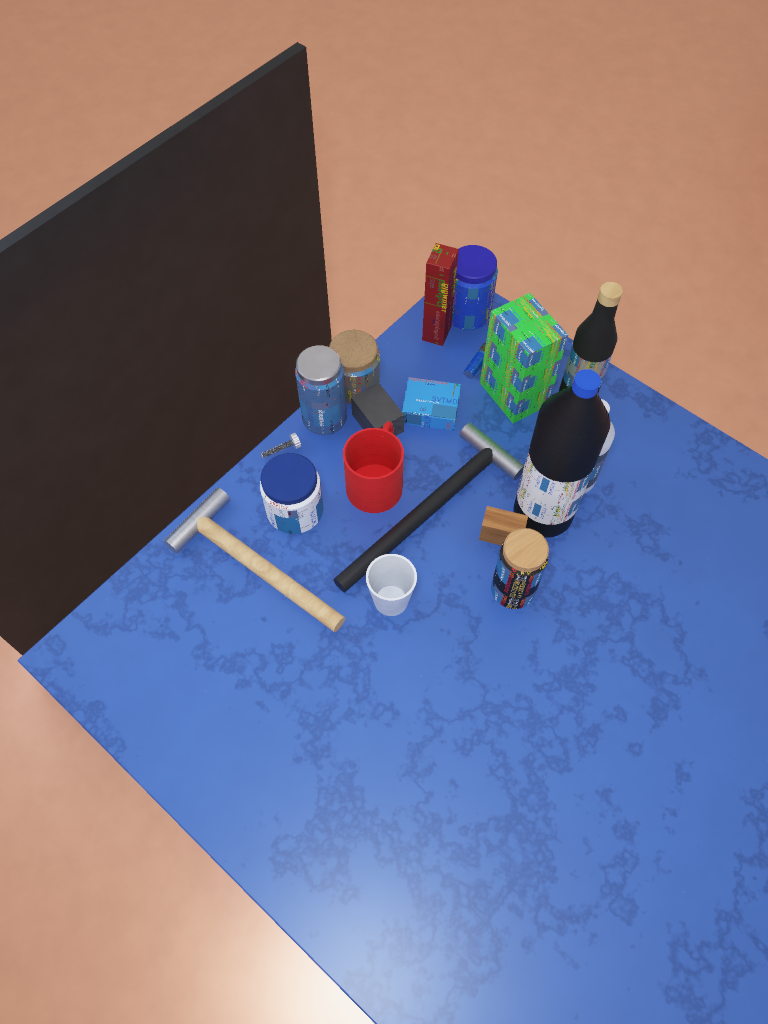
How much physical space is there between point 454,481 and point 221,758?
0.500 metres

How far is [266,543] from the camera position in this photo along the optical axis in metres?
1.213

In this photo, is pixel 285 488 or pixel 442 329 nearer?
pixel 285 488

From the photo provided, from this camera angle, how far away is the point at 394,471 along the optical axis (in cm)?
115.7

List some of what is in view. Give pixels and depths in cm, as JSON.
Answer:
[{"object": "box", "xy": [522, 356], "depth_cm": 118.4}, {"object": "jar", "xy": [291, 493], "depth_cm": 114.0}]

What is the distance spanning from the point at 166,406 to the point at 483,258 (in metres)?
0.688

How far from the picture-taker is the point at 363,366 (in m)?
1.253

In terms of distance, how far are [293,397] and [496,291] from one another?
0.735 m

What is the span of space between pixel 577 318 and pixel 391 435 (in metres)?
1.323

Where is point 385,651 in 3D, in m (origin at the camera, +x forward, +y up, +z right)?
(1.134, -0.188, 0.002)

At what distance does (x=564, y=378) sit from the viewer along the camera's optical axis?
51.14 inches

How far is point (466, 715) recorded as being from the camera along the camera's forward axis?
1.092 meters

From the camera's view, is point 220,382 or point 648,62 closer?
point 220,382

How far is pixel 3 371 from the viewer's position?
1268mm

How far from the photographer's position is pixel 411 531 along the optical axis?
47.36 inches

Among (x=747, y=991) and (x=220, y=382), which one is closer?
(x=747, y=991)

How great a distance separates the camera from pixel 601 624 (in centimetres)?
115.2

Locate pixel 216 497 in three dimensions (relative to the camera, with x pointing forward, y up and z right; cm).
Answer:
(122.0, 2.1, -24.3)
